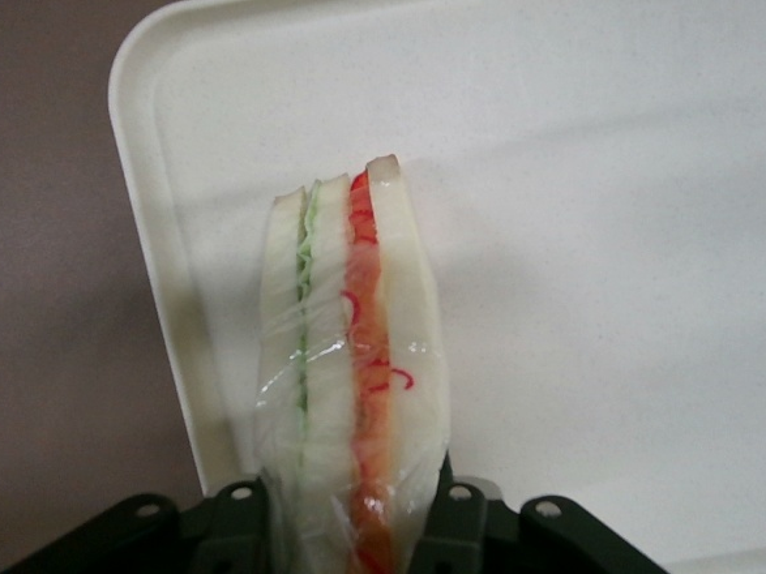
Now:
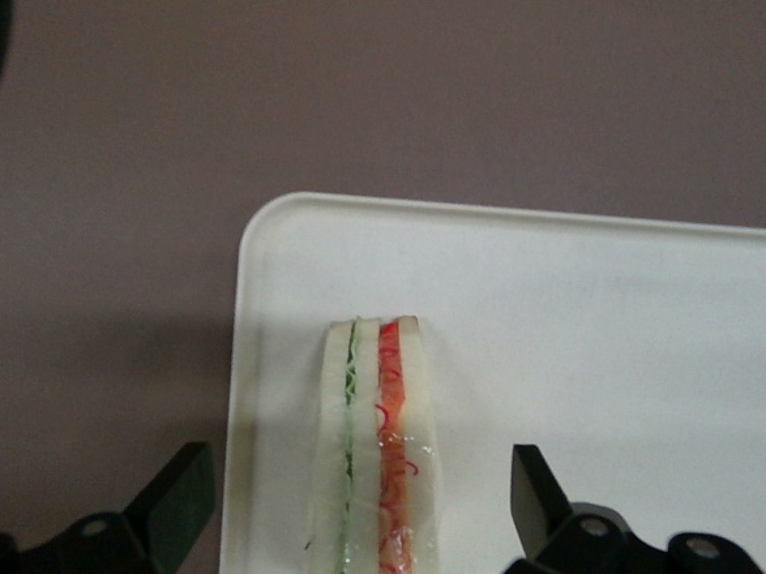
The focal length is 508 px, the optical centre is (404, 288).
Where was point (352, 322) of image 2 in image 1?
[304, 189]
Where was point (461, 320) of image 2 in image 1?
[459, 145]
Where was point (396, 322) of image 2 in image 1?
[365, 171]
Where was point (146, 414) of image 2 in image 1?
[74, 376]
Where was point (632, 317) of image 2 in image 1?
[714, 78]
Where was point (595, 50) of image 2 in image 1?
out of view
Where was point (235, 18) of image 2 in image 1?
out of view
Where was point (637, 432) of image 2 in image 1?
[748, 246]
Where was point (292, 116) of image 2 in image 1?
out of view
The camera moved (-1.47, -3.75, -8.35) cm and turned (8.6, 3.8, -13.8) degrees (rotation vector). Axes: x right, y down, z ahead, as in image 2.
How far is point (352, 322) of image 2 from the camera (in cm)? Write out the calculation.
Match in image 1: (304, 189)
Lens distortion: small
With the camera's turn undone = (304, 189) rotated by (-8.6, -3.8, 13.8) degrees = (289, 240)
Disparity in y = 240 − 322 = -82 px
Pixels from centre = 240 − 288 = -48 px
Depth = (focal length × move down − pixels from centre × move ahead) ÷ disparity = (508 × (-3.75) − (-48) × (-8.35)) ÷ (-82) = (-1905 − 400.8) ÷ (-82) = -2305.8 ÷ (-82) = 28.1 cm
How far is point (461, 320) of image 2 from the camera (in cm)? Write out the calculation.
Match in image 1: (459, 145)
Lens distortion: small
With the camera's turn undone = (459, 145) rotated by (-8.6, -3.8, 13.8) degrees = (447, 237)
Disparity in y = 237 − 320 = -83 px
Pixels from centre = 237 − 288 = -51 px
Depth = (focal length × move down − pixels from centre × move ahead) ÷ disparity = (508 × (-3.75) − (-51) × (-8.35)) ÷ (-83) = (-1905 − 425.85) ÷ (-83) = -2330.85 ÷ (-83) = 28.1 cm
